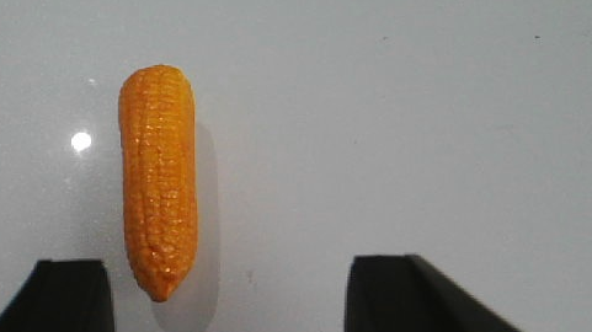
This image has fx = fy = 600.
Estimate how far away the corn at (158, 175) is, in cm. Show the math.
True span ≈ 13.2 cm
Edges: (155, 65), (162, 300)
Apparent span = √((162 − 155)² + (300 − 65)²) = 235 px
Depth = focal length × true span ÷ apparent span = 600 × 13.2 ÷ 235 = 33.7 cm
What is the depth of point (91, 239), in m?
0.345
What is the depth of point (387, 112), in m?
0.379
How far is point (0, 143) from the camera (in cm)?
37.8
